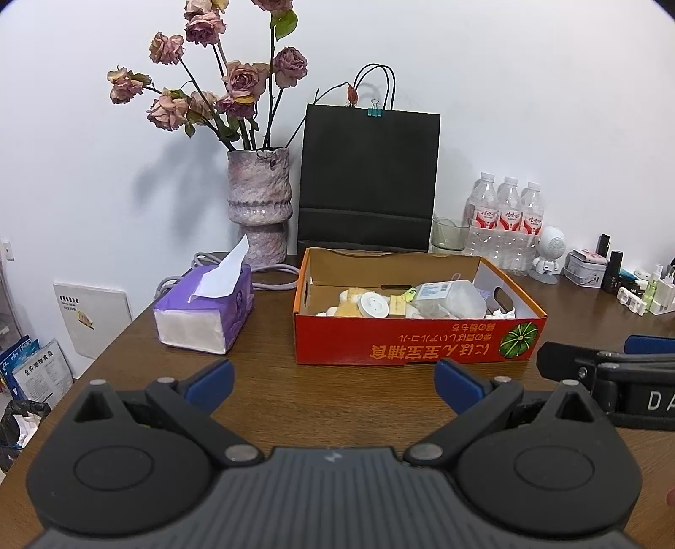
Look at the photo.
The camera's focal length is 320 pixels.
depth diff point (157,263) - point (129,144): 5.4 inches
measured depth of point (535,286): 25.0 inches
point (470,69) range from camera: 21.4 inches
